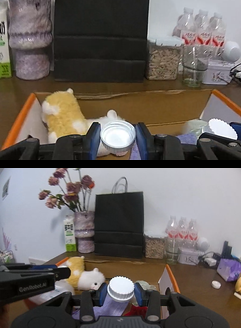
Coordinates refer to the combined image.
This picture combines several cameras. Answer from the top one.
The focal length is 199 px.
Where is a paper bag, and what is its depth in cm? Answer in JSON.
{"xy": [102, 23], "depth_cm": 51.0}
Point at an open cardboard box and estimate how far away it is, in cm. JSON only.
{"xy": [231, 105], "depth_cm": 29.8}
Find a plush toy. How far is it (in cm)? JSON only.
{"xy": [65, 116], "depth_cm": 25.5}
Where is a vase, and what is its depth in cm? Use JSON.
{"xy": [30, 39], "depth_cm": 49.0}
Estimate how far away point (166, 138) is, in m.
0.100
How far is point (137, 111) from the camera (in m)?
0.344
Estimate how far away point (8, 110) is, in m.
0.376
